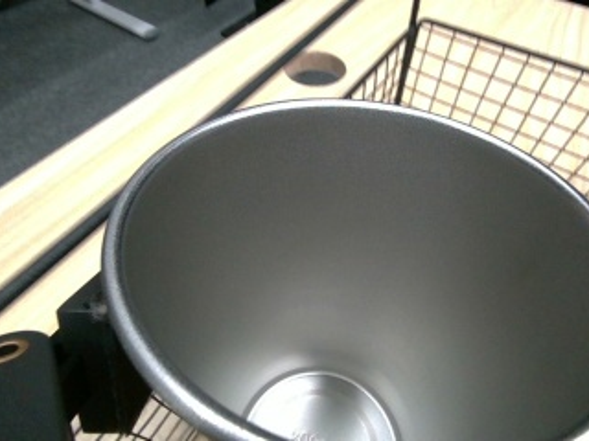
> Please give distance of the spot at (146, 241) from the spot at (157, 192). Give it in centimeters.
0.9 centimeters
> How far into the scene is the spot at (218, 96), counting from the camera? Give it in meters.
0.303 meters
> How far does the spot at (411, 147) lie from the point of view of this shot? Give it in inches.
3.4 inches
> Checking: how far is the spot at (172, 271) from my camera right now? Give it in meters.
0.079 meters
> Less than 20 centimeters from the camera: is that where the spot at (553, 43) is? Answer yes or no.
No
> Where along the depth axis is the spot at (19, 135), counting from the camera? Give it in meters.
1.219 meters
